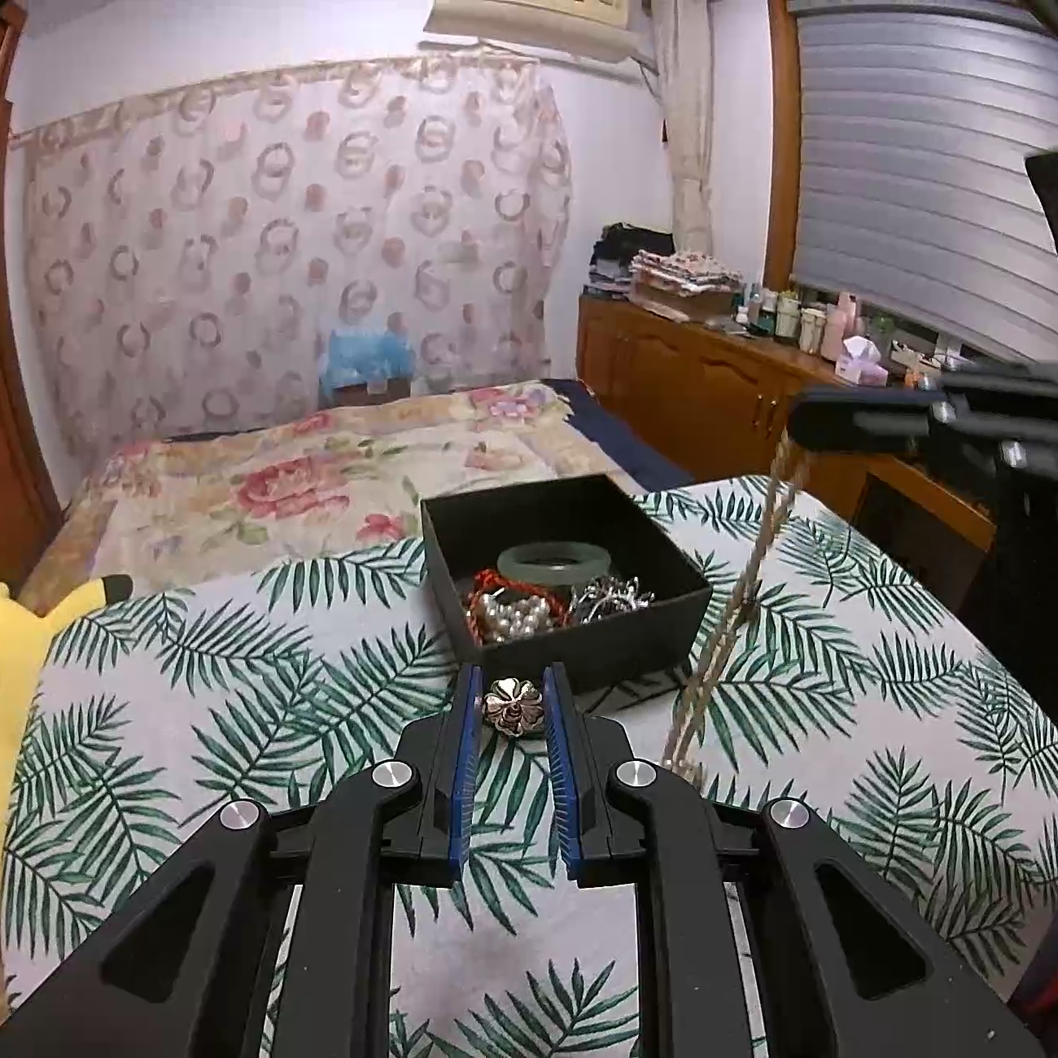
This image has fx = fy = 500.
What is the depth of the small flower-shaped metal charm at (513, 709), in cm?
13.3
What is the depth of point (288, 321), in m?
1.678
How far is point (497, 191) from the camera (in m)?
1.667
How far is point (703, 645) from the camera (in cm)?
28.9
